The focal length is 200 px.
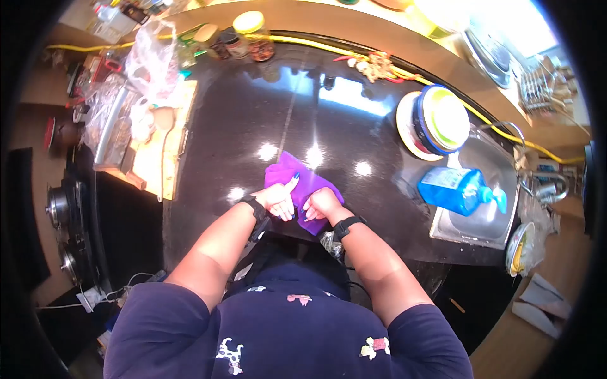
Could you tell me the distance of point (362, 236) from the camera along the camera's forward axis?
36.2cm

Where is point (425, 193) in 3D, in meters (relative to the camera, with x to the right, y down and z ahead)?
(0.358, 0.004, 0.474)

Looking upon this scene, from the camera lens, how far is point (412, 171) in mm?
504

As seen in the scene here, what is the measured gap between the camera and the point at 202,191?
0.553m

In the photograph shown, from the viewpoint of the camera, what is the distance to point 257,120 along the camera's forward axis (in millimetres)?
517

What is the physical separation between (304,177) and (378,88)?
360mm

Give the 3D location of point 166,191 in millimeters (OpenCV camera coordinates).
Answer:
(-435, -2, 526)

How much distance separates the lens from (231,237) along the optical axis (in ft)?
1.046

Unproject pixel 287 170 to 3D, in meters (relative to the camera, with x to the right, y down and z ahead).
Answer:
(-0.034, -0.055, 0.497)

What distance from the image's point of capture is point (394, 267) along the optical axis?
0.959 ft

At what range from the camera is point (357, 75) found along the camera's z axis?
48.6 centimetres

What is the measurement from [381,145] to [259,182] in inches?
14.32

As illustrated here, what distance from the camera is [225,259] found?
29.9cm

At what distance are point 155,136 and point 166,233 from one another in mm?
1210

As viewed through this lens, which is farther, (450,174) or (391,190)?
(391,190)

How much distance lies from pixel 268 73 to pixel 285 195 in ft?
1.444

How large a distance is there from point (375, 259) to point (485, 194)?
0.277m

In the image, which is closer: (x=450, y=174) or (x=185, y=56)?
(x=450, y=174)

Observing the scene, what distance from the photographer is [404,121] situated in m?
0.450

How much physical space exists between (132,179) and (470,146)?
1373 mm
